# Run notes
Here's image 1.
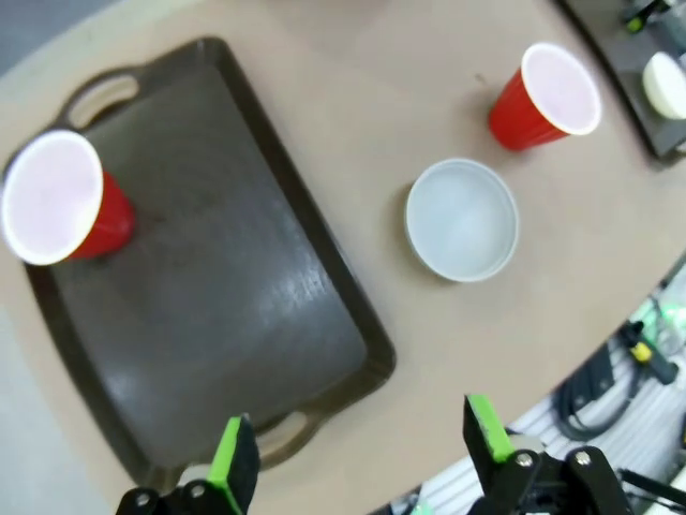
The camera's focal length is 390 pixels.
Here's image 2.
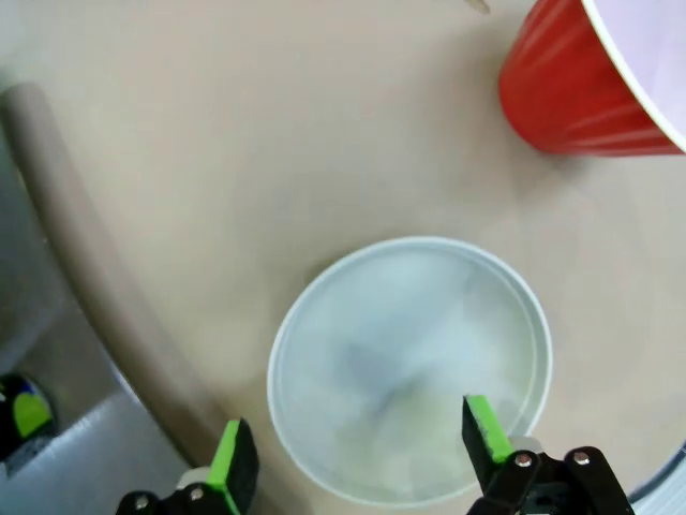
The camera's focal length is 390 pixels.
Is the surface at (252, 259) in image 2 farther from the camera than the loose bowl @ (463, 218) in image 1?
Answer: nope
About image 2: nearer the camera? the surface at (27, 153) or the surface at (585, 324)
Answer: the surface at (27, 153)
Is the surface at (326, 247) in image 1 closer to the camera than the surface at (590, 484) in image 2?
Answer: nope
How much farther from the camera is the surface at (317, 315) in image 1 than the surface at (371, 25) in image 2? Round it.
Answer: 0.18 m
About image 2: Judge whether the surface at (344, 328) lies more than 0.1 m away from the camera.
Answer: yep
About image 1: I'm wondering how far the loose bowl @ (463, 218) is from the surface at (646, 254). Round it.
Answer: 0.31 m
